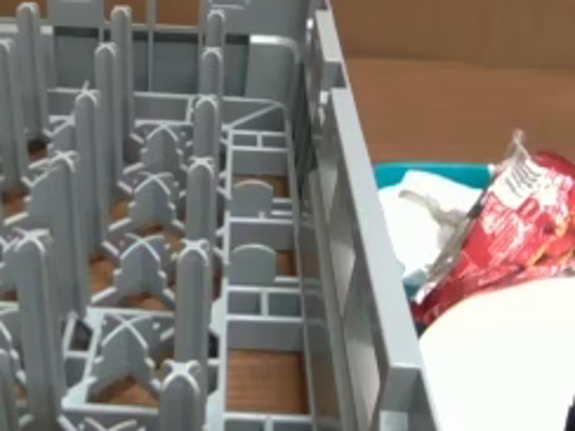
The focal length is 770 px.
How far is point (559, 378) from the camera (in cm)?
31.1
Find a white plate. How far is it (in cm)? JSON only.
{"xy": [540, 345], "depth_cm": 31.6}
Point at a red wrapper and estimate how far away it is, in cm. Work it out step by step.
Pixel: (552, 210)
Edges: (471, 210), (565, 269)
Size in pixels = √((565 - 471)² + (269 - 210)²) = 111 px
Physical size ≈ 4.8 cm
Depth = focal length × physical size / size in pixels = 770 × 4.8 / 111 = 33.3 cm
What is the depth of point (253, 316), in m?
0.33
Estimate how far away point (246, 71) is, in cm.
48.6
